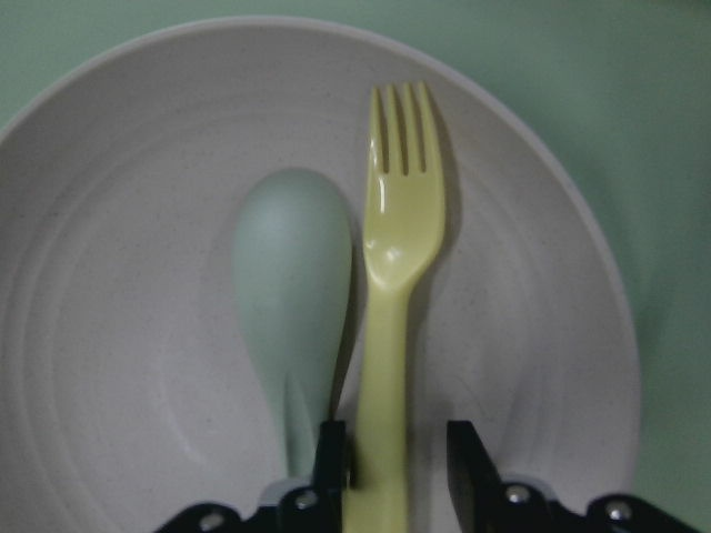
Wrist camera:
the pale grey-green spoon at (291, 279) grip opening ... 0.031 metres.
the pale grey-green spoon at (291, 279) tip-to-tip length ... 0.086 metres.
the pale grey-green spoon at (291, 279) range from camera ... 0.146 metres.
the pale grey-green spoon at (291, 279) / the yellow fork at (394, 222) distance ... 0.034 metres.
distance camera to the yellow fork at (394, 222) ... 0.148 metres.
